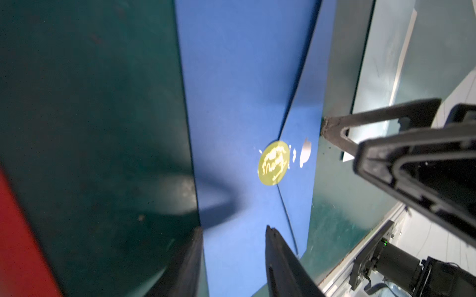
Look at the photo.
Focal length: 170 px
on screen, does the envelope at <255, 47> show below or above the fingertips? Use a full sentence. The envelope at <255, 47> appears above the fingertips in the image.
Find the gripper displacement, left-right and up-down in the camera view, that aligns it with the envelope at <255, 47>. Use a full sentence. Relative to where the gripper currently aims, the envelope at <255, 47> lies 1.0 centimetres to the right and 9.0 centimetres up.
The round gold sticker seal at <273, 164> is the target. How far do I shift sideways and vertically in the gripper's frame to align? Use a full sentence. To center the round gold sticker seal at <273, 164> on the tool axis, the gripper moves 2.7 centimetres to the right and 2.3 centimetres up.
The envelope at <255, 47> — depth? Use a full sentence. From the look of it, the envelope at <255, 47> is 8.8 centimetres from the camera.
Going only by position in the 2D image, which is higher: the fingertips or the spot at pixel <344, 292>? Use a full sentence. In the 2D image, the fingertips appear higher than the spot at pixel <344, 292>.
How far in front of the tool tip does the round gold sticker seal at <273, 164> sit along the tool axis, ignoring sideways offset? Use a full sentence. The along-axis distance from the fingertips to the round gold sticker seal at <273, 164> works out to 3.6 centimetres.
